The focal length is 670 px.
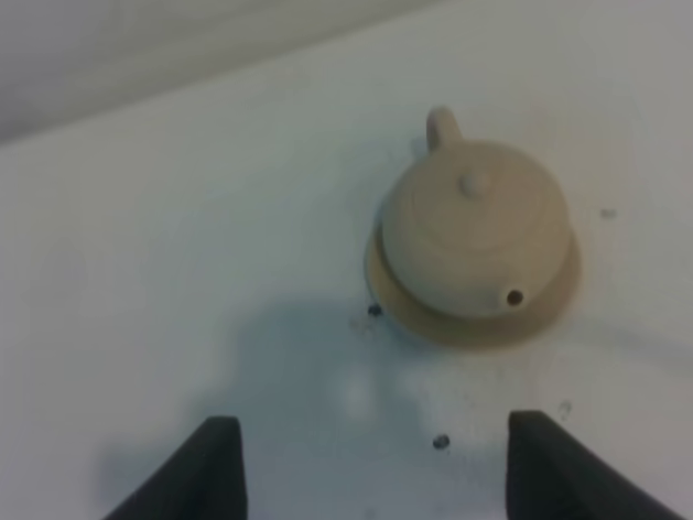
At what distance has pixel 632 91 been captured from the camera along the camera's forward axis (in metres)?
0.410

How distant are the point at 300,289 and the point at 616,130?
0.681ft

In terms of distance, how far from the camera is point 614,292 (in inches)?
13.36

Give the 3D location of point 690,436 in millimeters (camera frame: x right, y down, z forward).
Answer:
(153, 79, 301)

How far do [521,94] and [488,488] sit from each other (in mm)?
244

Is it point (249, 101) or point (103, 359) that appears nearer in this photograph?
point (103, 359)

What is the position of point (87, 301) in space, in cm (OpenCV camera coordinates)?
(-14.4, 2.3, 37.5)

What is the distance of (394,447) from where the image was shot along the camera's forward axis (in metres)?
0.310

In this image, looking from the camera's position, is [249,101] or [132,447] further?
[249,101]

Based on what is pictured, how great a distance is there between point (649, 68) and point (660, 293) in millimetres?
159

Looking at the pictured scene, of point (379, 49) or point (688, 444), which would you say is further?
point (379, 49)

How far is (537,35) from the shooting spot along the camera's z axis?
44.6cm

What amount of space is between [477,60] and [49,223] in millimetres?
288

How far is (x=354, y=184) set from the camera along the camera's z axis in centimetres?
39.8

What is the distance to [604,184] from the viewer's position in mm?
374

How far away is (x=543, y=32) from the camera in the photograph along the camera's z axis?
0.447 m

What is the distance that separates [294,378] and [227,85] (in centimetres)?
22.6

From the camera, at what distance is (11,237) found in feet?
1.325

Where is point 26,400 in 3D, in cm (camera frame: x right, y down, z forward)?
(-16.4, 7.2, 34.7)

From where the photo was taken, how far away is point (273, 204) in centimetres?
39.5

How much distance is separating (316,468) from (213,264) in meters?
0.130
